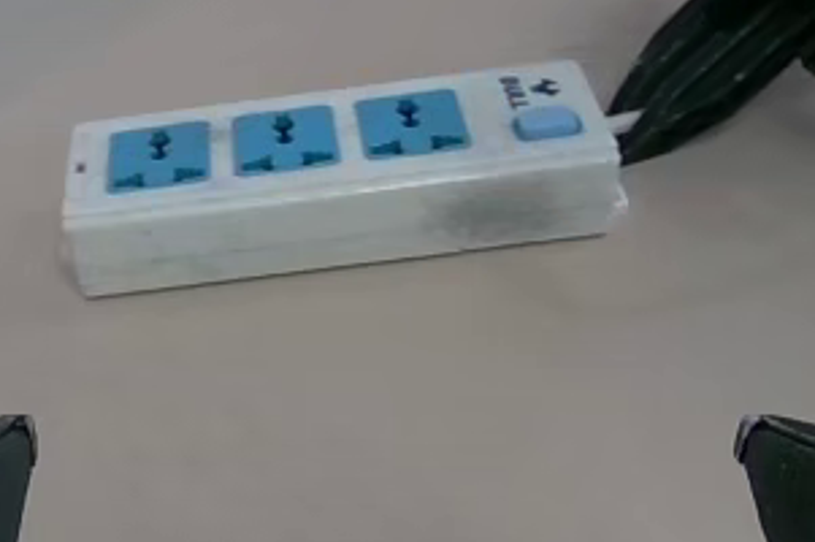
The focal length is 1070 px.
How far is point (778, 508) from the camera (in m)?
0.097
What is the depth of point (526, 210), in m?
0.332
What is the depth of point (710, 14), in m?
0.343
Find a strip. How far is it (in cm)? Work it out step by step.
Pixel: (337, 204)
Endpoints: (62, 212), (615, 143)
Size in the image = √((615 − 62)² + (212 − 143)²) = 557 px
Physical size ≈ 16.7 cm
Distance from the camera = focal length × physical size / size in the image = 1070 × 16.7 / 557 = 32.1 cm
